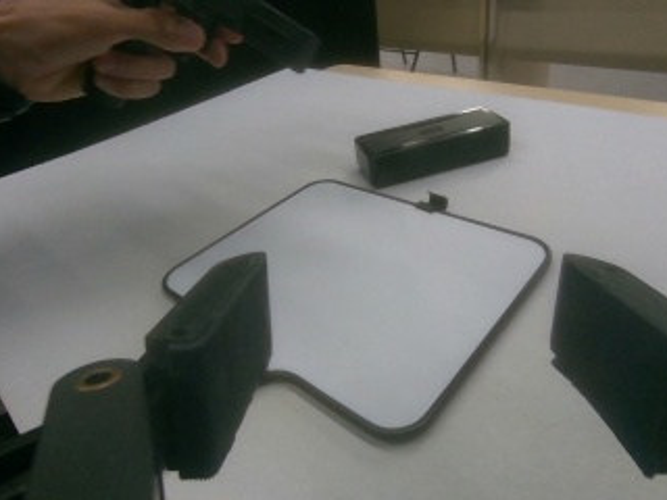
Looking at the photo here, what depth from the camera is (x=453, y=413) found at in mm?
196

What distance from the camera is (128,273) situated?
325 mm

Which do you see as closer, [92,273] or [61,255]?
[92,273]

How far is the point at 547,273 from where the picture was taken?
25.3cm

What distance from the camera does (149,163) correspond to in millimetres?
475

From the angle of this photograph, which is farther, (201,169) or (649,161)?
(201,169)

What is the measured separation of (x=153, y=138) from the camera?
529mm

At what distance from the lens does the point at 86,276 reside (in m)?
0.332

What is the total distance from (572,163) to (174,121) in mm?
446

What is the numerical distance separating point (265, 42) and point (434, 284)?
172 millimetres

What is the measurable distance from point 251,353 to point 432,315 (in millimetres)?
168

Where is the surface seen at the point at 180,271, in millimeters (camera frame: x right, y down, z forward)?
(-101, 15, 310)

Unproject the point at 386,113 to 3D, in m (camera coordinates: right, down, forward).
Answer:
(0.059, -0.149, 0.491)

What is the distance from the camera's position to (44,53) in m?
0.294

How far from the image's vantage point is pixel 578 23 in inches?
44.70

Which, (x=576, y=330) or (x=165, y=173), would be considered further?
(x=165, y=173)

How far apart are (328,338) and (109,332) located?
13.6cm

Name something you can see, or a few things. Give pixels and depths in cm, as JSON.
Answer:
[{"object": "black rectangular eraser block", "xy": [432, 146], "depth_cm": 35.9}, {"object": "small white paddle-shaped board", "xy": [367, 286], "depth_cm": 26.6}]
